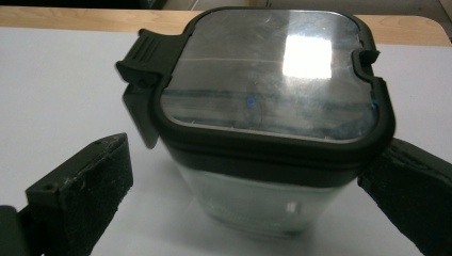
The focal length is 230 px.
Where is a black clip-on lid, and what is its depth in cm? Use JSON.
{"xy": [267, 80], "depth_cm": 7.6}
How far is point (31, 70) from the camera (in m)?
0.240
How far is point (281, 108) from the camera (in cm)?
6.9
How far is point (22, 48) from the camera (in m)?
0.268
